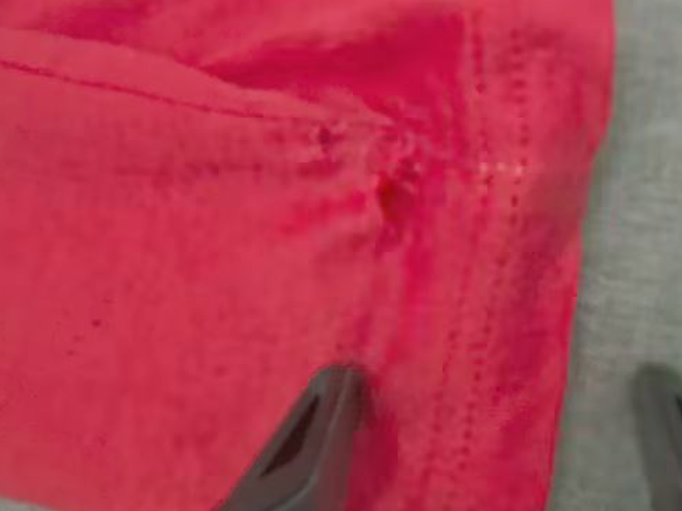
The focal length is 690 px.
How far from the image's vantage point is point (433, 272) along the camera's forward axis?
103 millimetres

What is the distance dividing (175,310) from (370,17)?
0.183 ft

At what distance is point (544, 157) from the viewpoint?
100 millimetres

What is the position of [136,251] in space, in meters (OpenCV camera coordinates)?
(-0.033, 0.000, 0.121)

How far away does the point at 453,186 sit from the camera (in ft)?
0.34

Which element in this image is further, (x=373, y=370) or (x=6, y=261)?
(x=6, y=261)

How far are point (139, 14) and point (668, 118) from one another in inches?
3.53

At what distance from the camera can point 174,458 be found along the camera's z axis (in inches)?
4.45

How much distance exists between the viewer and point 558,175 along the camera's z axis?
0.10m

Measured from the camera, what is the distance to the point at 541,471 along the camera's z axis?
96mm

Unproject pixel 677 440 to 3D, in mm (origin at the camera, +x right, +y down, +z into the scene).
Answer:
(42, 23, 79)

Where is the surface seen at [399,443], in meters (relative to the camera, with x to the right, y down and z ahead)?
(0.009, 0.028, 0.101)

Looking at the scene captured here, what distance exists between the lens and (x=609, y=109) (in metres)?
0.10

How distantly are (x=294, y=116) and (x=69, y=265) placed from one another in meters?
0.04

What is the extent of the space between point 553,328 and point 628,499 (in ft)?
0.09

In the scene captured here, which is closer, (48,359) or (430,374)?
(430,374)

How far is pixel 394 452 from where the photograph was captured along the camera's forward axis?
3.98 inches

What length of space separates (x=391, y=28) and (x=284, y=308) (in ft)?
0.15

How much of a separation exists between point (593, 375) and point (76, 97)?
9.4cm

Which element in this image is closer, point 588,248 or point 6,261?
point 588,248

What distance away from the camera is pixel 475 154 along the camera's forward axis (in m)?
0.10
